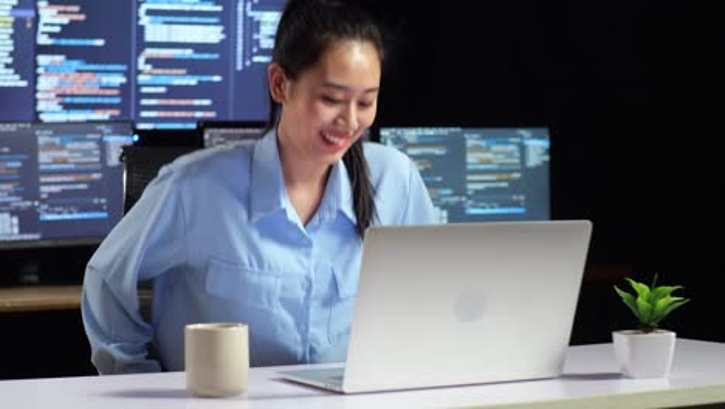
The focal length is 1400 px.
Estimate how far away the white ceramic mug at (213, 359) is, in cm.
217.6
